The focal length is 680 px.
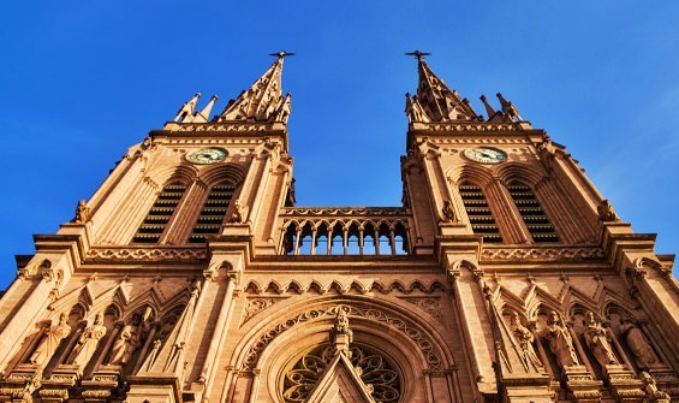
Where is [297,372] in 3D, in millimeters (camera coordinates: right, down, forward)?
(-1087, 4418, 17579)

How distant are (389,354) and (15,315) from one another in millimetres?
9769

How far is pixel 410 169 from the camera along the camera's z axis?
28070 millimetres

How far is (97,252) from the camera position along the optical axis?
21.8 metres

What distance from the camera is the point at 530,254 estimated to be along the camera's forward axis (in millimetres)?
21522

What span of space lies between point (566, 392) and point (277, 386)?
6924 millimetres

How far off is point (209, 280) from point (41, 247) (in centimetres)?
556

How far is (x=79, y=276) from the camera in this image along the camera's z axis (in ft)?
68.5

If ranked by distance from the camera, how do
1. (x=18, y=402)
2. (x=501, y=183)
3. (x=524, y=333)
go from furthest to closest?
(x=501, y=183) → (x=524, y=333) → (x=18, y=402)

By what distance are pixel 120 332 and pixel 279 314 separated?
167 inches

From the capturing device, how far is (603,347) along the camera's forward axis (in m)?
17.0

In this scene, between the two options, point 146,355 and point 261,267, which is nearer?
point 146,355

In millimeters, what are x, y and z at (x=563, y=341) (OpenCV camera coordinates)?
(5709, 3560, 17196)

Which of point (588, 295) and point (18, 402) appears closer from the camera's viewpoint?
point (18, 402)

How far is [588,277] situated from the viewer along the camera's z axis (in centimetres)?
2027

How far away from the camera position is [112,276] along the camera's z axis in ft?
68.4

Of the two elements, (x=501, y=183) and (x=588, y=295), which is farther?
(x=501, y=183)

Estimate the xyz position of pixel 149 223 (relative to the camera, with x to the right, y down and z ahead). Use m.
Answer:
(-6.93, 0.79, 24.94)

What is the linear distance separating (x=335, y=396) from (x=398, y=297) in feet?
18.3

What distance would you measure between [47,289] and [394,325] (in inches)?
383

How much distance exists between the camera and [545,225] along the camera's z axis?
79.6 feet

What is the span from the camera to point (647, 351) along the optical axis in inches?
669

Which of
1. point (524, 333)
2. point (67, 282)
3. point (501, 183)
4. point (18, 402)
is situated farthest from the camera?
point (501, 183)
